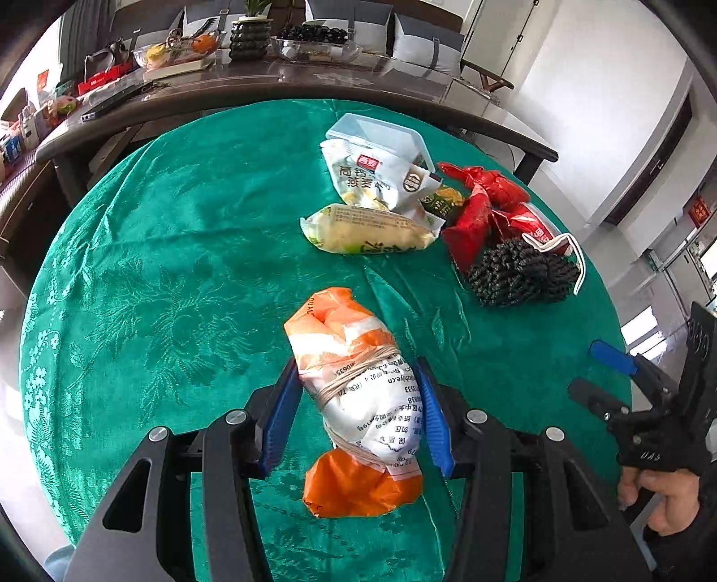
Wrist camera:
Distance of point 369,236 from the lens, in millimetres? 175 mm
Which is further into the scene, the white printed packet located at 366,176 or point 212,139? point 212,139
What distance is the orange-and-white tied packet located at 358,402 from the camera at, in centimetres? 10 cm
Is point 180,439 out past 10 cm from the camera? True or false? false
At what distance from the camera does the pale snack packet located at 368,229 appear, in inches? 7 in
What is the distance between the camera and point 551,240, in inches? 7 in
